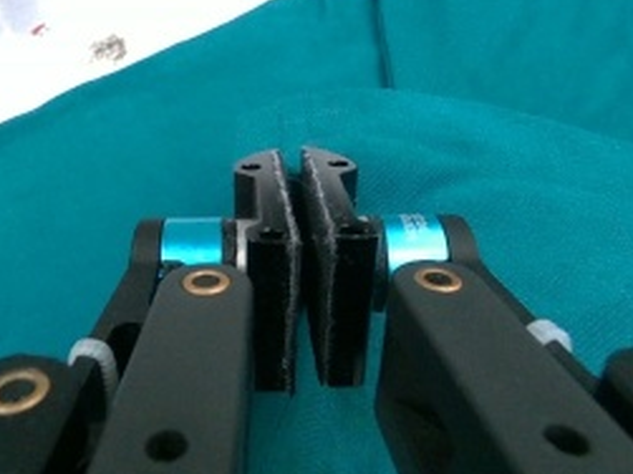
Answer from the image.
the teal cloth located at [530, 56] depth value	0.21 m
camera proximity pixel [339, 291] vs pixel [571, 321]	pixel [339, 291]
camera range to pixel [54, 250]	0.18 m
measured depth of pixel [281, 81]	0.22 m
lens-to-pixel [578, 225] distance	0.17 m
